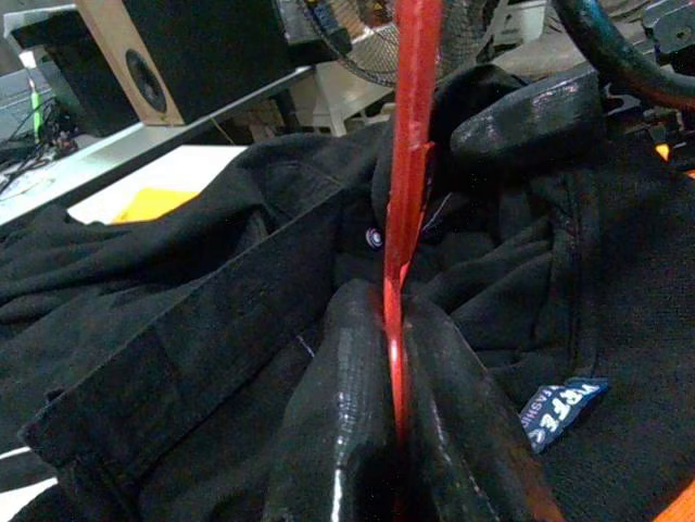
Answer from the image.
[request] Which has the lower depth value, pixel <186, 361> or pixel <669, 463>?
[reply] pixel <669, 463>
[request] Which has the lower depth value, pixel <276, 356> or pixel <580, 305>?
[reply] pixel <580, 305>
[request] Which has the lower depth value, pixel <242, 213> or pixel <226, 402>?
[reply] pixel <226, 402>
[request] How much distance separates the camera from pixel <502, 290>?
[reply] 148 millimetres
